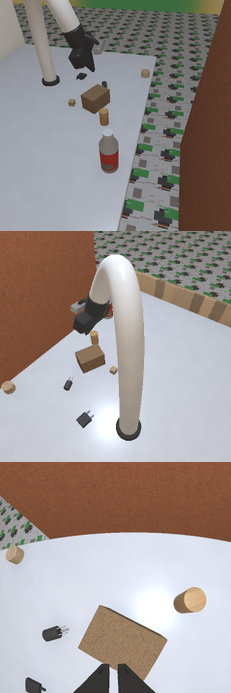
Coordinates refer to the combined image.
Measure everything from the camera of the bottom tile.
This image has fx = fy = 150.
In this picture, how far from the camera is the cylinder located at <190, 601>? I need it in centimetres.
19.0 centimetres
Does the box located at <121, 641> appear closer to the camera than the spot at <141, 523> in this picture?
yes
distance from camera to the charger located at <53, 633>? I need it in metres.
0.248 metres
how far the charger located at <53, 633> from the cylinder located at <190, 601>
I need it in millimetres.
244 millimetres
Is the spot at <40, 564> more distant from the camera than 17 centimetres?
yes
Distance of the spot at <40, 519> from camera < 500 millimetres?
no
